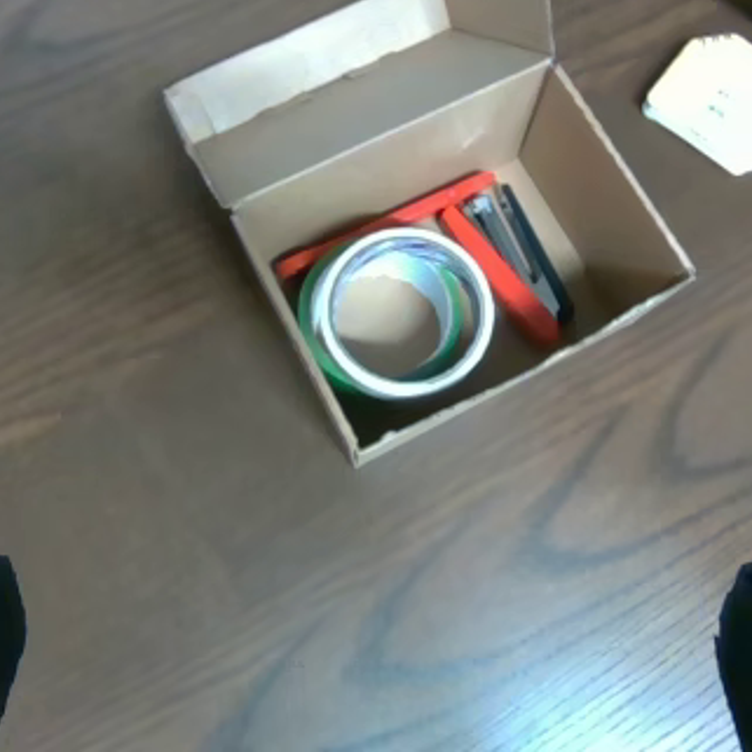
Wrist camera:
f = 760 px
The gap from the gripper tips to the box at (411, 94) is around 14.7 inches.
